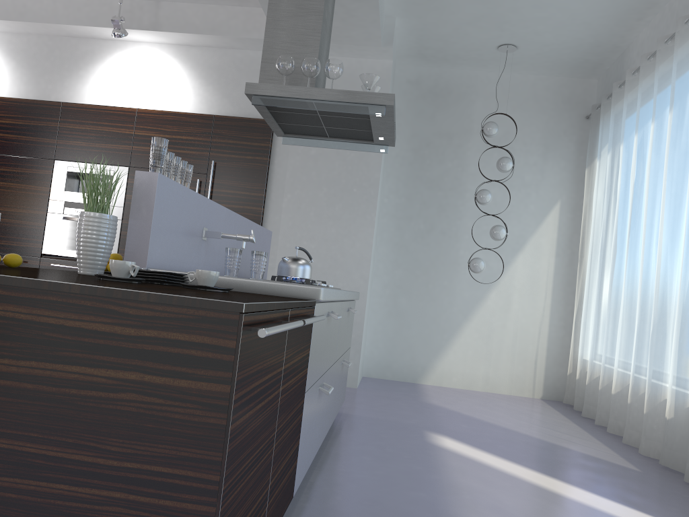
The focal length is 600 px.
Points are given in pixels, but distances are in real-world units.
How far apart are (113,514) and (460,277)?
5.54 m

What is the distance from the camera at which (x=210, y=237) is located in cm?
305

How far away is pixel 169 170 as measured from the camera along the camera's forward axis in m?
2.60

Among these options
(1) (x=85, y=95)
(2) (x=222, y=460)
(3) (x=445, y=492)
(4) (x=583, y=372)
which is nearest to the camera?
(2) (x=222, y=460)

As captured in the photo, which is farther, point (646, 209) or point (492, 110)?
point (492, 110)

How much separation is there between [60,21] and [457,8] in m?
3.85

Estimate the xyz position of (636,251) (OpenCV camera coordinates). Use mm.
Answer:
(2323, -56, 4751)

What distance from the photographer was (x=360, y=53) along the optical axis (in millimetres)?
5766

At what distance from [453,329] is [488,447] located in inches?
105

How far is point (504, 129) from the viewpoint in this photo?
6569mm

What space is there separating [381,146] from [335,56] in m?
1.86

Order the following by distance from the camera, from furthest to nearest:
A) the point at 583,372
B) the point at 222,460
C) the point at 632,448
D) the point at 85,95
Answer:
the point at 85,95 > the point at 583,372 > the point at 632,448 > the point at 222,460

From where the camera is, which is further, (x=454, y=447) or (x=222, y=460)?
(x=454, y=447)

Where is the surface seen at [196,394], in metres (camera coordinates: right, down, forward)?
(-0.31, 0.29, 1.26)

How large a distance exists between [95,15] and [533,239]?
503cm

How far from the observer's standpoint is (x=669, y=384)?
3.87 metres

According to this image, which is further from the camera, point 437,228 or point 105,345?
point 437,228

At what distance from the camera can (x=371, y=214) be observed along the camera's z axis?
5.78 m

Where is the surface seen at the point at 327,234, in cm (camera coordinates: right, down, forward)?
(-17, -23, 580)

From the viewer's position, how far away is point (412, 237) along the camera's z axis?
659 centimetres

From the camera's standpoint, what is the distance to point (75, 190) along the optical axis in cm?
620

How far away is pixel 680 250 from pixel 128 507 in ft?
12.9

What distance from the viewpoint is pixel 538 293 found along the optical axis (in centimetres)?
642
